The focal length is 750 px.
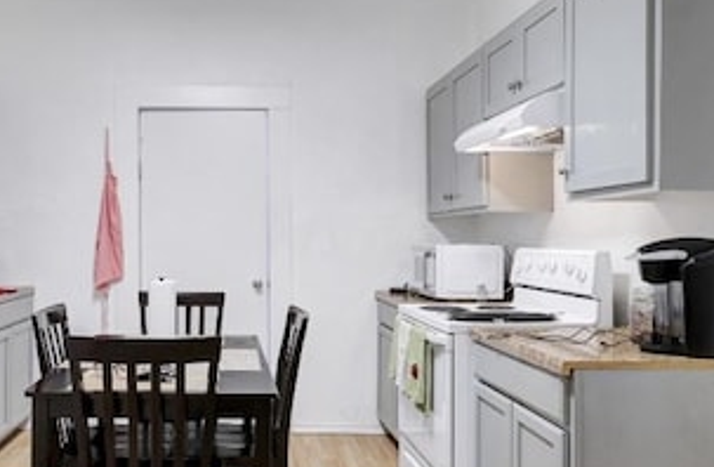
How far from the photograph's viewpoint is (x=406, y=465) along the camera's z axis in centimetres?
350

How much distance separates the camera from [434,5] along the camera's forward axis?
475 centimetres

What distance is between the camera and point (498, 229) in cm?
439

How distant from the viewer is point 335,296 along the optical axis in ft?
15.3

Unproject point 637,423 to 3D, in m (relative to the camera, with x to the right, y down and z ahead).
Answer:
(0.72, 0.50, 2.10)

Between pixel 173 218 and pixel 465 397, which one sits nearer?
pixel 465 397

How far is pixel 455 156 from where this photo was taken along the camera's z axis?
4.09m

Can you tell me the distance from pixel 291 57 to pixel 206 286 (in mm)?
1510

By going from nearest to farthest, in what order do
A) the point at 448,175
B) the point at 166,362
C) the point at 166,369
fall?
the point at 166,362, the point at 166,369, the point at 448,175

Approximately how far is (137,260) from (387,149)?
1691mm

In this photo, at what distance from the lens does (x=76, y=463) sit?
86.8 inches

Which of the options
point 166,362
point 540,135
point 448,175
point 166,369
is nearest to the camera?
point 166,362

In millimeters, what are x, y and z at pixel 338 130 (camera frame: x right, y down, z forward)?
(-135, -637, 4675)

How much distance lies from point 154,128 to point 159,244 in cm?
71

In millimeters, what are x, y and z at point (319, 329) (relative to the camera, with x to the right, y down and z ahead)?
(-250, 591, 4644)

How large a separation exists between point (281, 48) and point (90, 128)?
4.21 feet

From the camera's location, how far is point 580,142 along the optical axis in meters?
2.69

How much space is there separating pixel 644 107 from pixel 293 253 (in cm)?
269

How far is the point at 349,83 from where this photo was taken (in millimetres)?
4683

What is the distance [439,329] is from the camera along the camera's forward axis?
3009 millimetres

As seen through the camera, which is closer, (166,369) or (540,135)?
(166,369)

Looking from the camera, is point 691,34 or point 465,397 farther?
point 465,397

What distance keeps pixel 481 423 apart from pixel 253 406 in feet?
3.19
